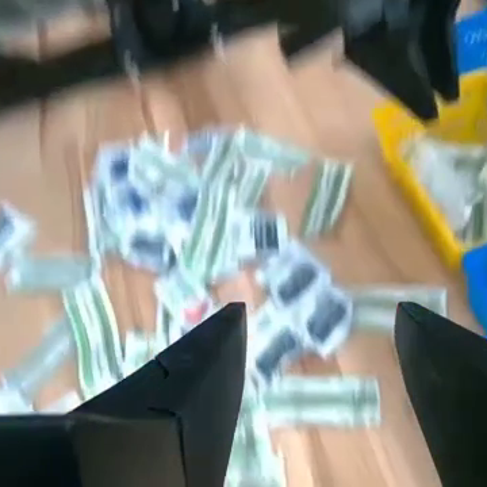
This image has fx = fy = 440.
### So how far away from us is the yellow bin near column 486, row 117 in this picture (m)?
0.384 m

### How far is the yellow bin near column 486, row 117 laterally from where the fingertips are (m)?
right by 0.166 m

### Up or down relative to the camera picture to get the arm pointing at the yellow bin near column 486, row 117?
up

